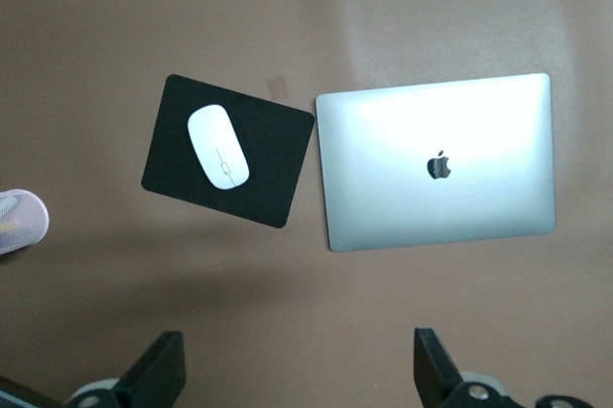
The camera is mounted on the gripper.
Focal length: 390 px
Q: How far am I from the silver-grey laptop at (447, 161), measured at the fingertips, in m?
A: 0.40
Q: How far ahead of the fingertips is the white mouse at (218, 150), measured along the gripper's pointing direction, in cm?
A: 35
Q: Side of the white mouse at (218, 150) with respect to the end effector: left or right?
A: left
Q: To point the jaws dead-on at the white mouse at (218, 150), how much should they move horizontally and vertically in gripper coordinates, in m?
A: left by 0.13 / up by 0.08
